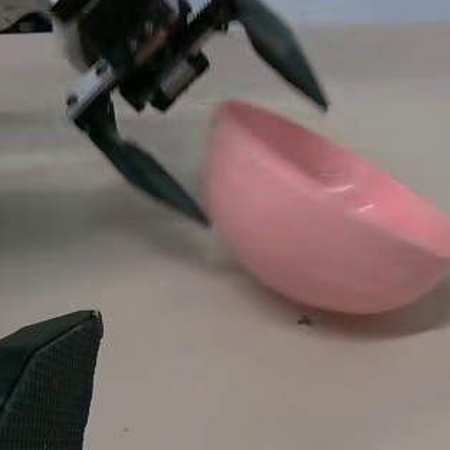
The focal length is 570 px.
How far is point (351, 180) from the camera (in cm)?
30.3
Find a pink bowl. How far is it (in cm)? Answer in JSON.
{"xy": [335, 236], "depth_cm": 21.7}
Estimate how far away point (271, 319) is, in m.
0.26
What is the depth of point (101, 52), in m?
0.25
